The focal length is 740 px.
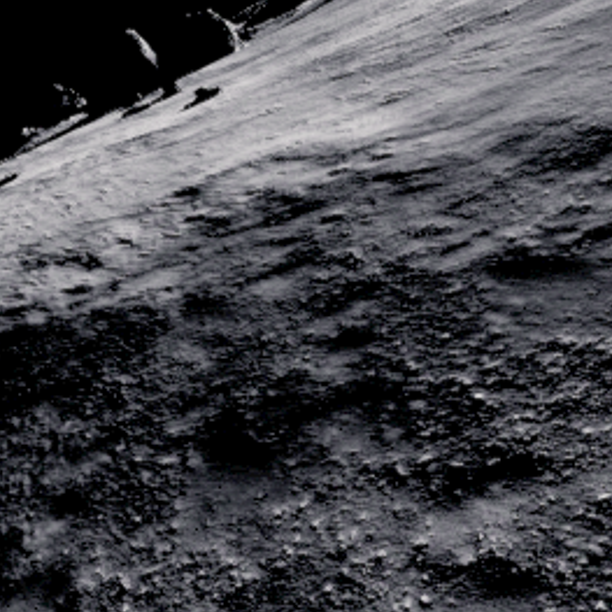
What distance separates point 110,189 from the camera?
22448 millimetres

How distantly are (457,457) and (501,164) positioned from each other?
6248 millimetres

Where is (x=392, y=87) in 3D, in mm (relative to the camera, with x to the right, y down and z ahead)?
(2260, -5942, 19601)

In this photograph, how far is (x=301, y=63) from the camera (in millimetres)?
35203

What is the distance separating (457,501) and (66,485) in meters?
5.62

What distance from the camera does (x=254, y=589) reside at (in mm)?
7134

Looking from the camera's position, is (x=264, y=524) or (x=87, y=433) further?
(x=87, y=433)

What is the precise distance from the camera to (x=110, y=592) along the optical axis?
317 inches

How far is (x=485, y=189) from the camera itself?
11357 millimetres

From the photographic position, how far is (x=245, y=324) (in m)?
11.4

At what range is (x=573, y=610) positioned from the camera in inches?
214

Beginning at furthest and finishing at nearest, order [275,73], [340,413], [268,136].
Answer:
[275,73] > [268,136] > [340,413]

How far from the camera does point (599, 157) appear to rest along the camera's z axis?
10.4 meters

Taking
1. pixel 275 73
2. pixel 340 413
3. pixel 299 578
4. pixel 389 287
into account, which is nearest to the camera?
pixel 299 578

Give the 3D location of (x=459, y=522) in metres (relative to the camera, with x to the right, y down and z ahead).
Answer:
(1.25, 1.76, 6.51)

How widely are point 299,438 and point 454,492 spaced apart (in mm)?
2268

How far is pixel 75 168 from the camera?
30.5m

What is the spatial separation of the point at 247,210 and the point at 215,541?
886 centimetres

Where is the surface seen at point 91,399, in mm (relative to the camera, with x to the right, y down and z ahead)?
(-3376, 1395, 11681)

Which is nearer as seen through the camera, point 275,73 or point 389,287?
point 389,287

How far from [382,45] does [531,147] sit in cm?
1695

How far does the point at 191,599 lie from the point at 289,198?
917 cm

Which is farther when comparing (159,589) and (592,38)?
(592,38)
